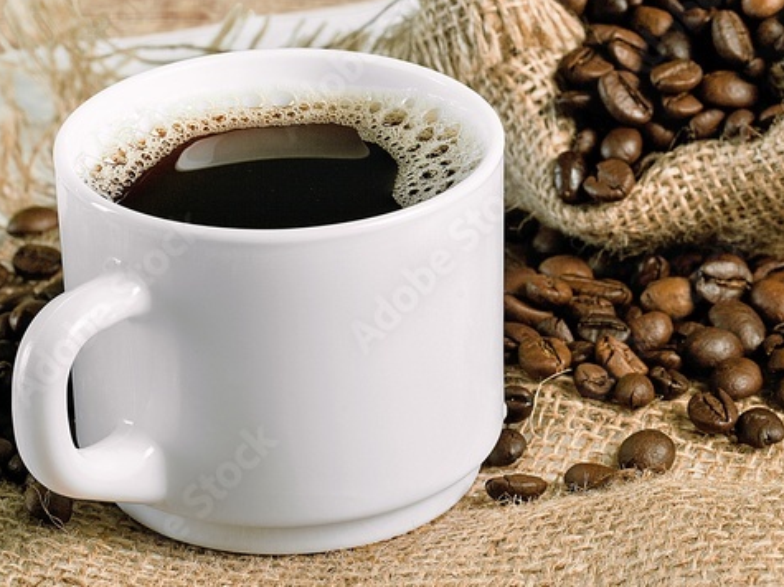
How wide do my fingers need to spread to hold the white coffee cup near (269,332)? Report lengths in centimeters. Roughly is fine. 8
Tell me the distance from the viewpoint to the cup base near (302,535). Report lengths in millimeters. 411
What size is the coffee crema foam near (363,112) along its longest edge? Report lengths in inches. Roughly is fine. 3
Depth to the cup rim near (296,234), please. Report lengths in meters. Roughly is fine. 0.39
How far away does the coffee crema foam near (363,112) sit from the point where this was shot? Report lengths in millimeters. 445
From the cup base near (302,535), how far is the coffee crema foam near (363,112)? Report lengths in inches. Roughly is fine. 3
